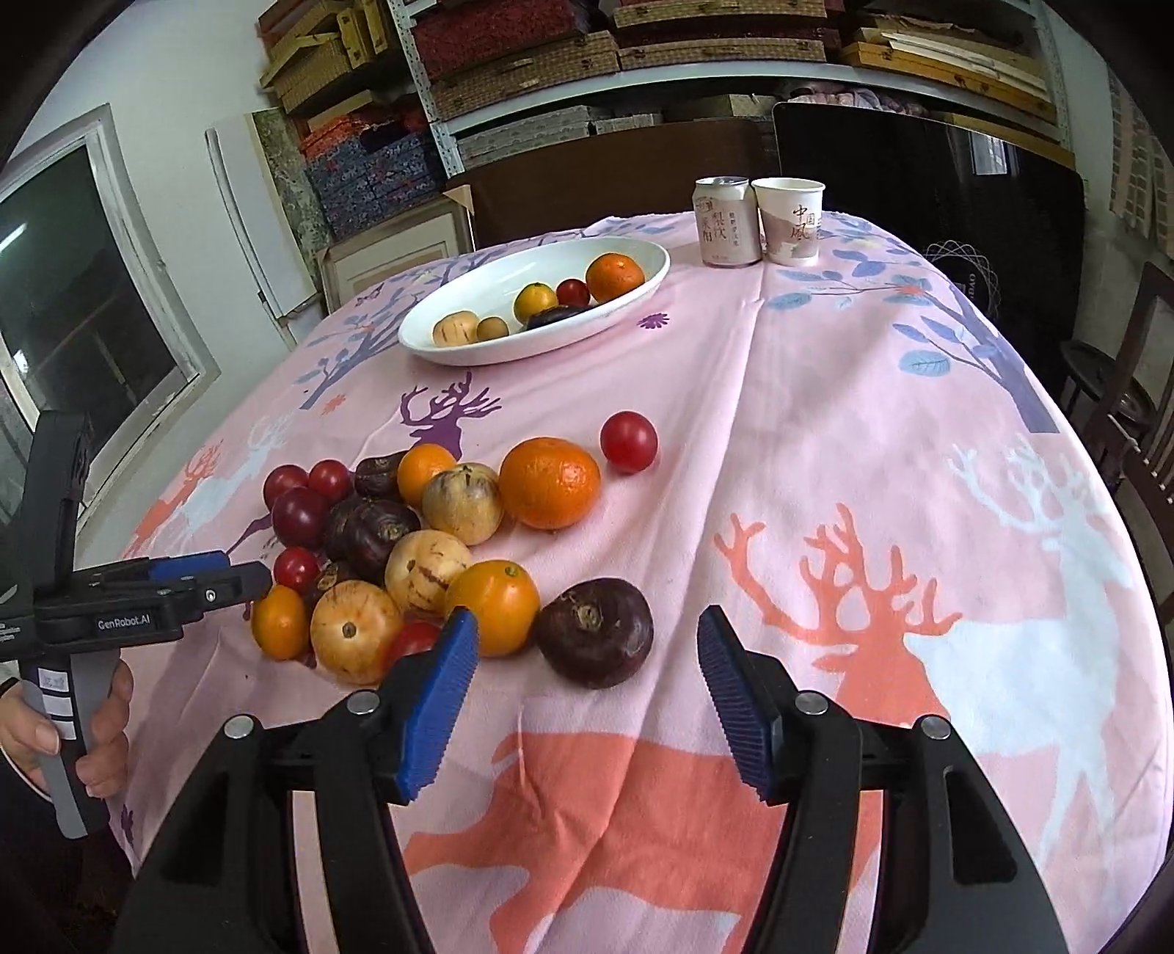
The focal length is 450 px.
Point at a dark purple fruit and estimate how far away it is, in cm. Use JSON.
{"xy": [593, 634], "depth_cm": 15.0}
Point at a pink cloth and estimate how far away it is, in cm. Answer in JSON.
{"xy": [866, 478], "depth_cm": 18.2}
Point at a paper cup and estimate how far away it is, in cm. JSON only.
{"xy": [789, 203], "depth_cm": 31.6}
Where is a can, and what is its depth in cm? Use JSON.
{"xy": [723, 203], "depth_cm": 34.5}
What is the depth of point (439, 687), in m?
0.086
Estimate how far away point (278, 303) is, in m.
1.187
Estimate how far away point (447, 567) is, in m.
0.175
